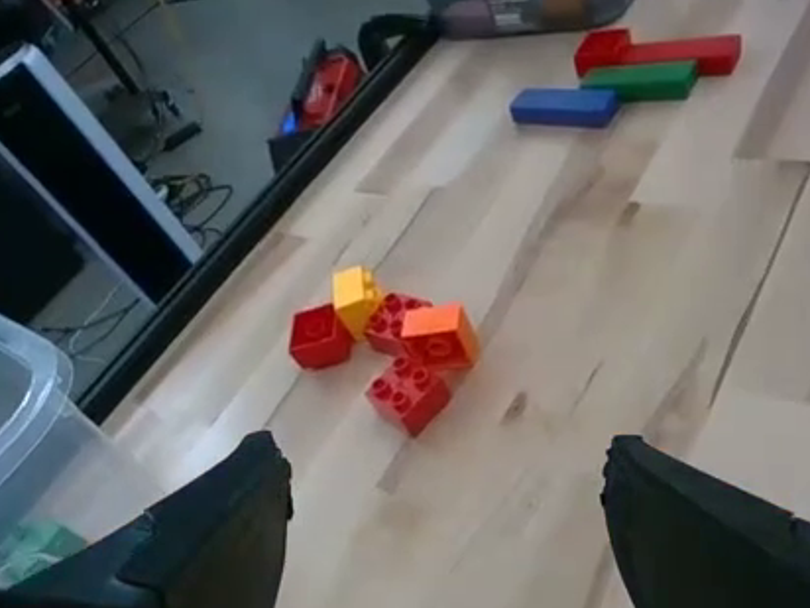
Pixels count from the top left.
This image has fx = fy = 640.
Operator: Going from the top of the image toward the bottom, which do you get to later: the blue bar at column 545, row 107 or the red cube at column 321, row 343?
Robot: the red cube
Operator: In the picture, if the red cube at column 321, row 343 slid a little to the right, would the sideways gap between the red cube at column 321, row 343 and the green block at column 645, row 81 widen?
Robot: no
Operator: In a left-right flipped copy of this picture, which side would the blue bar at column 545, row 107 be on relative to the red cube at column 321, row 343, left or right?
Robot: left
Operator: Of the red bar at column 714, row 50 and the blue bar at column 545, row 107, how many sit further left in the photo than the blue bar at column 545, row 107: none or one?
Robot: none
